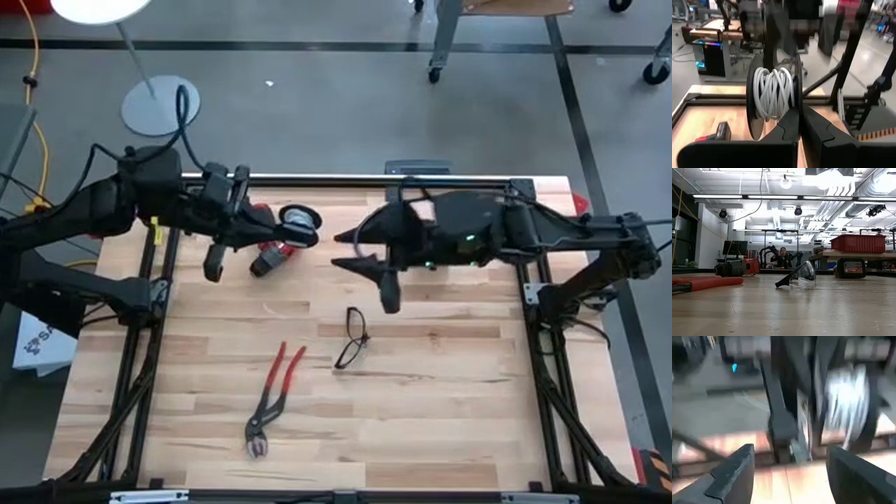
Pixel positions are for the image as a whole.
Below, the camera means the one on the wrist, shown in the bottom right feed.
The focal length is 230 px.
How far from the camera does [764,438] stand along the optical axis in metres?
0.812

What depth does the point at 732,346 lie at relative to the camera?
0.744ft

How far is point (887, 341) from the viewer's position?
23.1 centimetres

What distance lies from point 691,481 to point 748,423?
1.560 metres

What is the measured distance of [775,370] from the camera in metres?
0.235

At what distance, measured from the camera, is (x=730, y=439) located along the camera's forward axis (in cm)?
82.2

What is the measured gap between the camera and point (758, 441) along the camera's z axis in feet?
2.621

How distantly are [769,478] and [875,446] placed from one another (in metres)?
0.350

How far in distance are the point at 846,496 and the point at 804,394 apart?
11.4 cm

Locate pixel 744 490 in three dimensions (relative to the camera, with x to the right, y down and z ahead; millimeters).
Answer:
(-15, 26, 83)

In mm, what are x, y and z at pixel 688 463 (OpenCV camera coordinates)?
(-309, 140, 707)

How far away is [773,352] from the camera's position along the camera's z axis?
0.730 ft

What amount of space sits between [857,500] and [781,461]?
24.17 inches

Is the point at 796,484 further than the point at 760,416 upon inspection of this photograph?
No

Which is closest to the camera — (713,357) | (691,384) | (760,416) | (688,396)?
(713,357)

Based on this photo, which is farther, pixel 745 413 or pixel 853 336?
pixel 745 413

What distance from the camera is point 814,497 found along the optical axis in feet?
1.968

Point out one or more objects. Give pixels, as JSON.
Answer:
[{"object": "spool", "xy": [846, 399]}]
